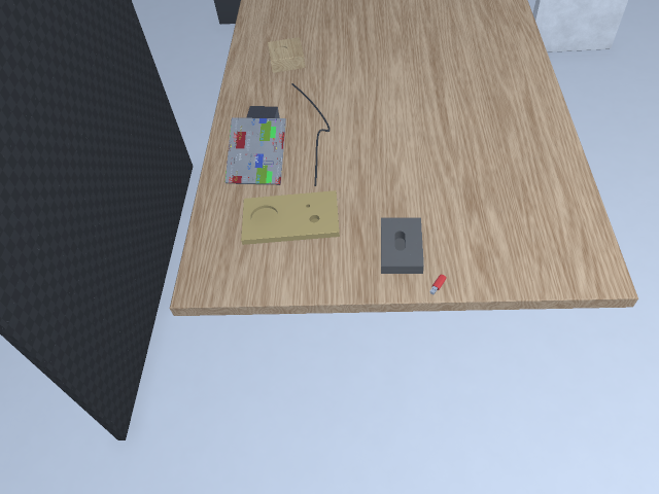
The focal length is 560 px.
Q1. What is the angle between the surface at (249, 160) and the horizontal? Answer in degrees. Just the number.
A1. 27

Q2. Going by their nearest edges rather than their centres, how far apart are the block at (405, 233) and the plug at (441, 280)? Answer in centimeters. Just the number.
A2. 2.6

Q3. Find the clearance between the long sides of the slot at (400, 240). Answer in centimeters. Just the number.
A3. 1.8

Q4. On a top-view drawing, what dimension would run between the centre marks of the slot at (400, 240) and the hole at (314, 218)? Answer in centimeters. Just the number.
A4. 16.6

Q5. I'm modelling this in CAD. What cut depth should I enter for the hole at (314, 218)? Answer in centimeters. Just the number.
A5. 1.1

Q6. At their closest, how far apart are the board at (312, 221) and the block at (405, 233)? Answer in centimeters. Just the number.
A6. 7.5

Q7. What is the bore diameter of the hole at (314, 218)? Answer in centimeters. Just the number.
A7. 1.9

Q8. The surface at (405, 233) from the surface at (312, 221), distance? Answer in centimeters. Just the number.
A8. 17.6

